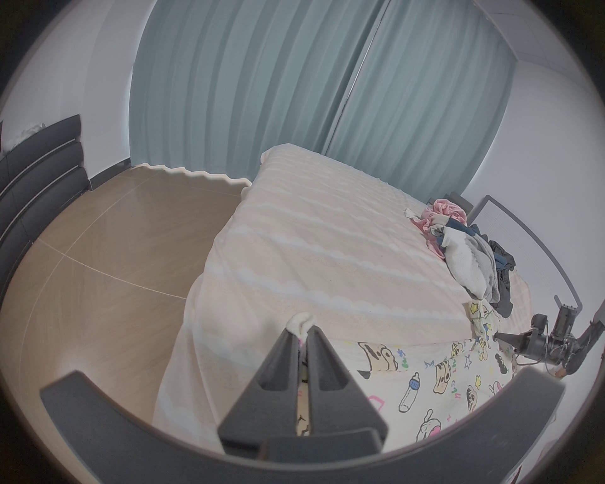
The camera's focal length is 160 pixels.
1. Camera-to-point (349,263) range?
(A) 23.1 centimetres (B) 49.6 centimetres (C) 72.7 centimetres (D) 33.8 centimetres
A
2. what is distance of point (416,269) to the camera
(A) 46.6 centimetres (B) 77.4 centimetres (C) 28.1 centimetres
C
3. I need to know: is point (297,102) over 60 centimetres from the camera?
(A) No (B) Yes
B
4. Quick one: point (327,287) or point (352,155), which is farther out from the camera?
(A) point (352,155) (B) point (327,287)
A
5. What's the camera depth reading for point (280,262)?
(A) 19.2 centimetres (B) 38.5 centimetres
A
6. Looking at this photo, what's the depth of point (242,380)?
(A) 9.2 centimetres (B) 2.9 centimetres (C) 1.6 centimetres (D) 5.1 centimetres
A
